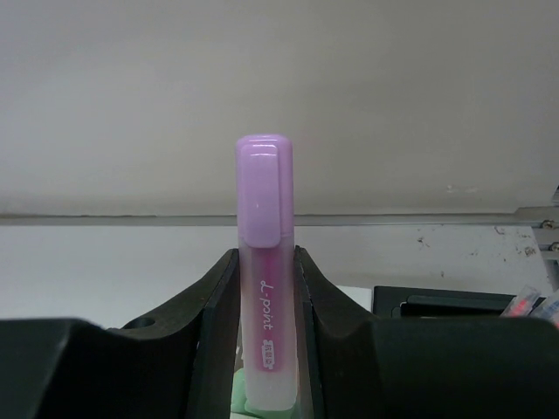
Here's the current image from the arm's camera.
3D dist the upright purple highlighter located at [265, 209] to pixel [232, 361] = 6 cm.
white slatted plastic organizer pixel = Not in frame.
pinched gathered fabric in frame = No.
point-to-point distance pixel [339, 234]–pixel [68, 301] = 35 cm.
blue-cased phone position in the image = Not in view.
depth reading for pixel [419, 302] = 20 cm.
